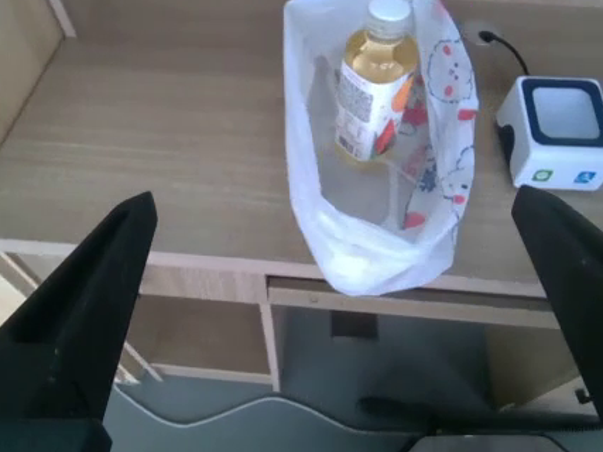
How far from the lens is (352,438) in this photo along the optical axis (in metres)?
0.97

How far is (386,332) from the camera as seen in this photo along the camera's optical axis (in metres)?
1.10

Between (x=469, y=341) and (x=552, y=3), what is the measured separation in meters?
0.73

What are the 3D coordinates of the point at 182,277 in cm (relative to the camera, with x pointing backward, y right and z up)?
(-51.0, -13.1, -5.7)

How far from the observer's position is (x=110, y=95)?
0.55 metres

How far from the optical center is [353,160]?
0.50 meters

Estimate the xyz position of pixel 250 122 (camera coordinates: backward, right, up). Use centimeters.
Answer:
(-53.2, -5.9, 11.9)

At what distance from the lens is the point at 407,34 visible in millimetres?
388

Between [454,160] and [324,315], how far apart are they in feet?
2.44

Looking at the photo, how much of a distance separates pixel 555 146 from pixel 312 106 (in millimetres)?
251

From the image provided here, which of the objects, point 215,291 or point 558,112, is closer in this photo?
point 558,112

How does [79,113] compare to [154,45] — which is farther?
[154,45]

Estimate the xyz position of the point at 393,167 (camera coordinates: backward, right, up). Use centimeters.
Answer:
(-50.1, 9.8, 6.3)

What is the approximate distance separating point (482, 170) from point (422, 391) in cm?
67.7

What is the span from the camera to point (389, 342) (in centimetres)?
108.7

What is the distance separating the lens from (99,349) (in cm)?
9.4

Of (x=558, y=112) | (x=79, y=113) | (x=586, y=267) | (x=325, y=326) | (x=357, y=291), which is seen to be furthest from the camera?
(x=325, y=326)

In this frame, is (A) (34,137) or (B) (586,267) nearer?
(B) (586,267)

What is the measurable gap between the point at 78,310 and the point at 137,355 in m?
0.86

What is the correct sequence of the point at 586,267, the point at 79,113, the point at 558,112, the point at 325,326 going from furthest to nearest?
the point at 325,326 > the point at 79,113 > the point at 558,112 > the point at 586,267

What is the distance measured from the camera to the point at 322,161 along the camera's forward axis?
49.8 cm

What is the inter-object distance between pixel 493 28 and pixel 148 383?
0.94m

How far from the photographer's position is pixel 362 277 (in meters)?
0.39
